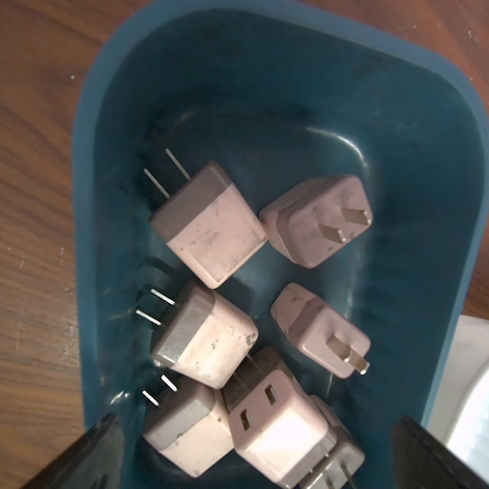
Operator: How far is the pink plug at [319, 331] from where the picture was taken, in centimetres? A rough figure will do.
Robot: It's about 13 cm away.
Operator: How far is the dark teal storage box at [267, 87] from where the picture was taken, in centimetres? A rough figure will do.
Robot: It's about 12 cm away.
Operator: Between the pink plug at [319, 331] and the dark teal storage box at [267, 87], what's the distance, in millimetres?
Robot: 110 mm
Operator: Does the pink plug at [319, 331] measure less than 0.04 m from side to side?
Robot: Yes
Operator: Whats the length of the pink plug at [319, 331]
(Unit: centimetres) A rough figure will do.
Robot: About 6 cm, I think.
